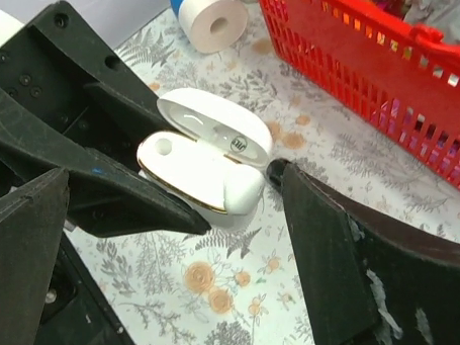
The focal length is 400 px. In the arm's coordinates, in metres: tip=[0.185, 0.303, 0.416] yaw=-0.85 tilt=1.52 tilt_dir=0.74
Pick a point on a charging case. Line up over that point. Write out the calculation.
Charging case: pixel (222, 136)
Spot straight below the gripper: (181, 185)
Error right in the image ≈ 0.019 m
Error up in the image ≈ 0.018 m
Image right, in the arm's axes = (cos(yaw), sin(yaw)) = (cos(-0.85), sin(-0.85)) = (0.660, -0.751)
Image up, in the arm's axes = (-sin(yaw), cos(yaw)) = (0.751, 0.660)
Move = error right · image right + error up · image up = 0.019 · (0.660, -0.751) + 0.018 · (0.751, 0.660) = (0.026, -0.002) m
New position = tip + move = (0.185, 0.303) + (0.026, -0.002) = (0.211, 0.301) m
Length of the move = √(0.026² + (-0.002)²) = 0.026 m
Lined up before the move (within 0.02 m)? 0.026 ≥ 0.02, so no
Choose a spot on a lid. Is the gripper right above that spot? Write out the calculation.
Lid: pixel (206, 116)
Spot straight below the gripper: (181, 185)
Error right in the image ≈ 0.015 m
Error up in the image ≈ 0.020 m
Image right, in the arm's axes = (cos(yaw), sin(yaw)) = (cos(-0.85), sin(-0.85)) = (0.660, -0.751)
Image up, in the arm's axes = (-sin(yaw), cos(yaw)) = (0.751, 0.660)
Move = error right · image right + error up · image up = 0.015 · (0.660, -0.751) + 0.020 · (0.751, 0.660) = (0.025, 0.002) m
New position = tip + move = (0.185, 0.303) + (0.025, 0.002) = (0.210, 0.305) m
Length of the move = √(0.025² + 0.002²) = 0.025 m
Lined up (within 0.02 m)? 0.025 ≥ 0.02, so no
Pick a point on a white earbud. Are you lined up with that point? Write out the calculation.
White earbud: pixel (243, 181)
Spot straight below the gripper: (181, 185)
Error right in the image ≈ 0.024 m
Error up in the image ≈ -0.002 m
Image right, in the arm's axes = (cos(yaw), sin(yaw)) = (cos(-0.85), sin(-0.85)) = (0.660, -0.751)
Image up, in the arm's axes = (-sin(yaw), cos(yaw)) = (0.751, 0.660)
Move = error right · image right + error up · image up = 0.024 · (0.660, -0.751) + (-0.002) · (0.751, 0.660) = (0.014, -0.019) m
New position = tip + move = (0.185, 0.303) + (0.014, -0.019) = (0.199, 0.284) m
Length of the move = √(0.014² + (-0.019)²) = 0.024 m
Lined up (within 0.02 m)? 0.024 ≥ 0.02, so no
